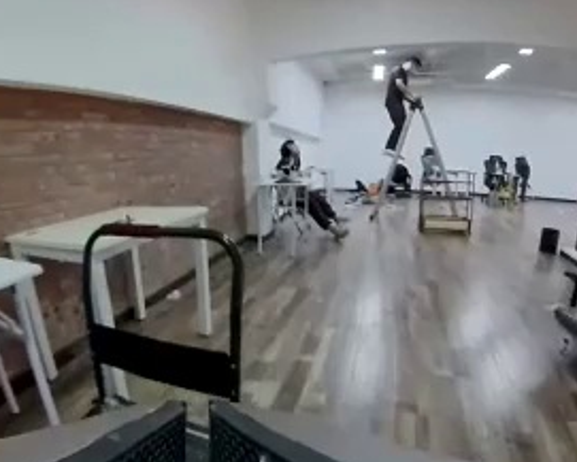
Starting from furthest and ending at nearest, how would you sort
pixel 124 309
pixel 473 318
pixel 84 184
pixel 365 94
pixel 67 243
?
pixel 365 94 → pixel 473 318 → pixel 124 309 → pixel 84 184 → pixel 67 243

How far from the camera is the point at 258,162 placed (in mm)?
3632

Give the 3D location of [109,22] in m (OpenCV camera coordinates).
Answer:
(-0.885, -1.164, 1.371)

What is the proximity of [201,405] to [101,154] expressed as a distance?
142.5cm

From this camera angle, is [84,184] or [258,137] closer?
[84,184]

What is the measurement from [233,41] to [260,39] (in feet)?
1.779

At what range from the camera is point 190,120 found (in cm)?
248.6

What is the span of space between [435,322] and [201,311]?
144.2cm

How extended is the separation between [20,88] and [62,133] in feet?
1.023

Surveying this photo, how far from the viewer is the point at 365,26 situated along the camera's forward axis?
305.8 cm

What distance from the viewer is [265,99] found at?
346.9cm

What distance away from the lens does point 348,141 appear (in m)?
5.873

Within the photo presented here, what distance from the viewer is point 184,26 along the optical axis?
82.03 inches

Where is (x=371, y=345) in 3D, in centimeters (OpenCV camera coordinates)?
(47.0, 61.4, 173.5)

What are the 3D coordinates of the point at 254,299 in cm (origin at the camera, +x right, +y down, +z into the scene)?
(-23.1, 48.9, 226.5)

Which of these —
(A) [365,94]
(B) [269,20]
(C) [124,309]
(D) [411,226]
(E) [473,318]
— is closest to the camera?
(C) [124,309]

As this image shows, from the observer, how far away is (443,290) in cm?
247.4

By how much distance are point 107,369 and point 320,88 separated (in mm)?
5790

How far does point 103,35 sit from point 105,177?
79.7 centimetres

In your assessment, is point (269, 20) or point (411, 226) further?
point (411, 226)

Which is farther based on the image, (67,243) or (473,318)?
(473,318)

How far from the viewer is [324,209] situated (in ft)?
13.653

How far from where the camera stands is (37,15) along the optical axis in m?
0.946
